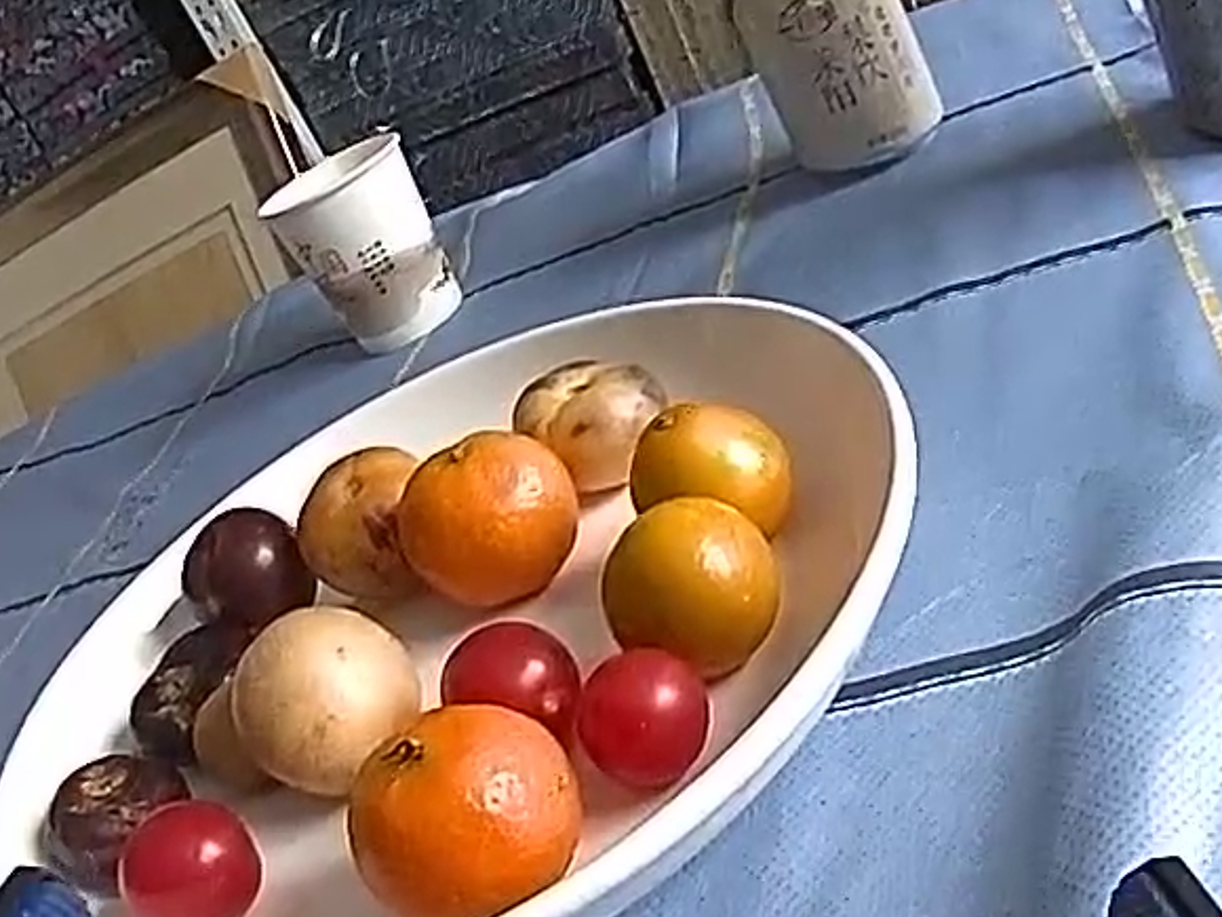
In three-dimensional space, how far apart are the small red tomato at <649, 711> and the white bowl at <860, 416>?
I get 3.7 inches.
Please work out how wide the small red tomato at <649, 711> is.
It's about 1.0 inches across.
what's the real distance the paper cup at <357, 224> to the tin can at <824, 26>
~8.6 inches
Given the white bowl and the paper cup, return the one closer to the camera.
The white bowl, it seems.
